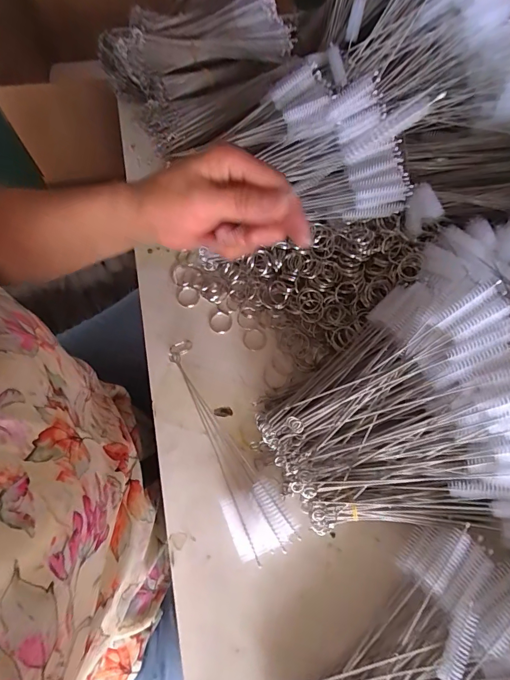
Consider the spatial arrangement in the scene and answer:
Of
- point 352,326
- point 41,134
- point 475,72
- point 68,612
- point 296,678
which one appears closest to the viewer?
point 68,612

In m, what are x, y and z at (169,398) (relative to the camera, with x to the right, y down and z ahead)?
(-0.085, 0.058, 0.375)

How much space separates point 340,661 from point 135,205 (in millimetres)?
371

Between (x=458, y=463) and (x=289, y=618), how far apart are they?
0.607ft

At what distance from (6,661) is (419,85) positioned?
63.4 cm

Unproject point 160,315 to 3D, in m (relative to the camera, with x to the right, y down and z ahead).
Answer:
(-0.103, -0.026, 0.410)

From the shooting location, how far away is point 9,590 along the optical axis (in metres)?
0.17

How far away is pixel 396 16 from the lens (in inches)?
17.79

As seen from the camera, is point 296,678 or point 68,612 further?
point 296,678

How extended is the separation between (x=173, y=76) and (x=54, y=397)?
1.440 ft

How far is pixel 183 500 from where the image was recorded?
0.34m

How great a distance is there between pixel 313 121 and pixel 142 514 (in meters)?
0.43

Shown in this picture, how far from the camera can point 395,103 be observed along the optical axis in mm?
458

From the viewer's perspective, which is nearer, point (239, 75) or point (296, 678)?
point (296, 678)

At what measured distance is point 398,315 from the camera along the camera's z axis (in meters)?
0.34

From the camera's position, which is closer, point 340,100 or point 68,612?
point 68,612

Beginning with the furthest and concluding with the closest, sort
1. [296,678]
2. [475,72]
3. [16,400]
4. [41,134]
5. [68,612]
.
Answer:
1. [41,134]
2. [475,72]
3. [296,678]
4. [16,400]
5. [68,612]

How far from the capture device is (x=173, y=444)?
1.178 ft

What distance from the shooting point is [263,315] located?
0.41 m

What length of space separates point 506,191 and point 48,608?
0.53 m

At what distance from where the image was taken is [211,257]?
42.1 cm

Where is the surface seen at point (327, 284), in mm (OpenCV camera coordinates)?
(76, -59, 398)

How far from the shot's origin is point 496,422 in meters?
0.29
